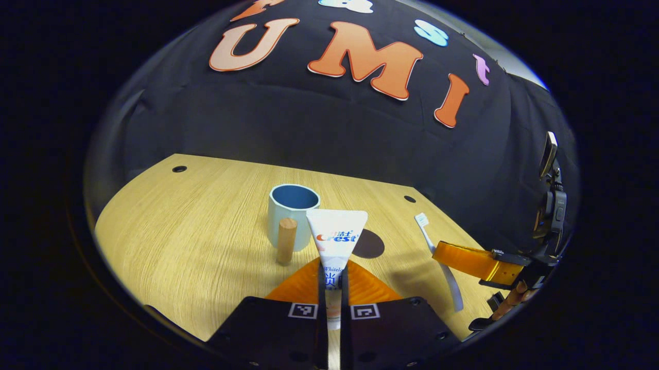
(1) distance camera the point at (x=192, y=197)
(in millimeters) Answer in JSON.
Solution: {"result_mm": 313}
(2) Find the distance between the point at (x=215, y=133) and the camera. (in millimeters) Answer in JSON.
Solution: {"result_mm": 458}
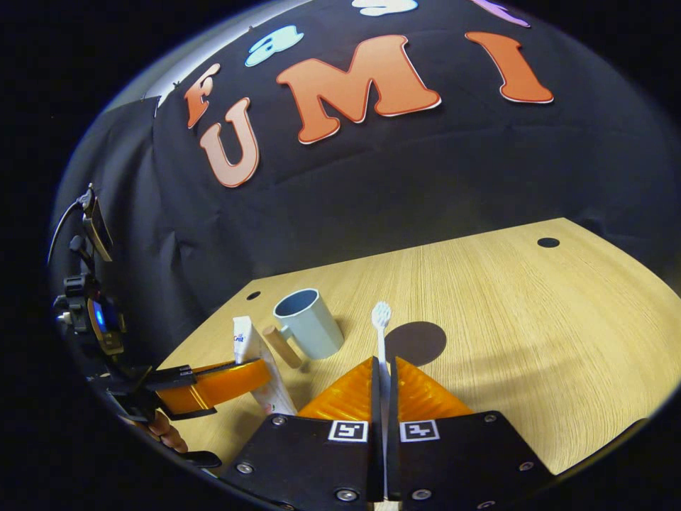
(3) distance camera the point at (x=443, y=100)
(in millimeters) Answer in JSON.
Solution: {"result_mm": 338}
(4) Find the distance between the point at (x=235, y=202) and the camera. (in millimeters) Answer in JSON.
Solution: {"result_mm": 659}
